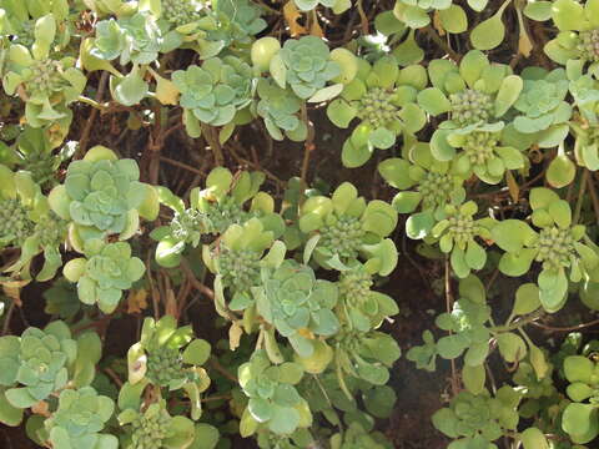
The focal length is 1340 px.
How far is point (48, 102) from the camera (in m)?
1.006
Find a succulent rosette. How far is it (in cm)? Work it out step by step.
Pixel: (214, 212)
Edge pixels: (152, 237), (265, 192)
Size in pixels = sqrt((265 - 152)^2 + (237 - 192)^2) = 122 px
True size: about 9.4 cm
Depth = focal length * true size / size in pixels = 1340 * 9.4 / 122 = 103.2 cm
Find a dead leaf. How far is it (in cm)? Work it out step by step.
Pixel: (165, 90)
Edge pixels: (149, 67), (175, 104)
Size in pixels = sqrt((175 - 149)^2 + (104 - 67)^2) = 45 px
True size: about 3.4 cm
Depth = focal length * true size / size in pixels = 1340 * 3.4 / 45 = 101.2 cm
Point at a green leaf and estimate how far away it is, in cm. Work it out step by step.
Pixel: (129, 89)
Edge pixels: (110, 89), (149, 87)
Size in pixels = sqrt((149 - 110)^2 + (89 - 87)^2) = 39 px
True size: about 2.9 cm
Depth = focal length * true size / size in pixels = 1340 * 2.9 / 39 = 99.6 cm
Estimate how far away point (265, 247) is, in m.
1.013
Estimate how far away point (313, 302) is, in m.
0.991
